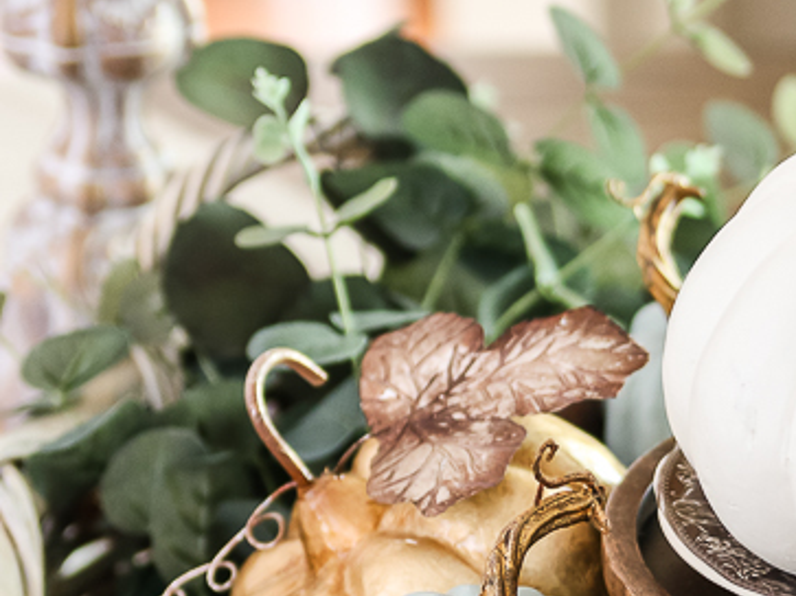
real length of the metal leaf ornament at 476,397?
7 cm

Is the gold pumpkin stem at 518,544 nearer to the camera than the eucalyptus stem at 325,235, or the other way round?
The gold pumpkin stem

